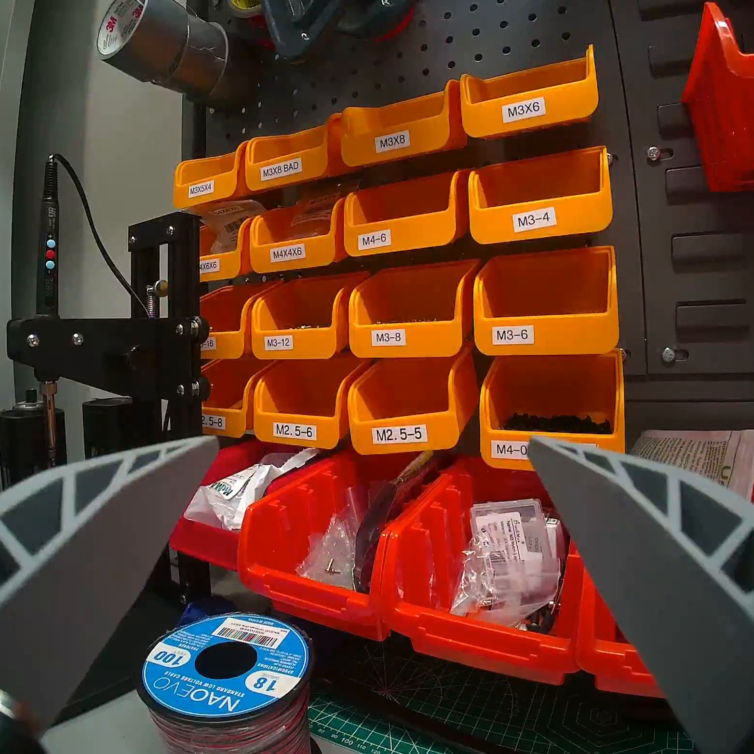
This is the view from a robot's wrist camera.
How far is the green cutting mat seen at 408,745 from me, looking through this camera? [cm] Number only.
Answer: 25.5
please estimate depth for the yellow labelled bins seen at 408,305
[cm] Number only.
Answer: 40.3
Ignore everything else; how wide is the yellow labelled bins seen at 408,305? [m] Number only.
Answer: 0.097
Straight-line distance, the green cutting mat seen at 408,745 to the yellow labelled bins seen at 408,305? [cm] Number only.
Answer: 31.6
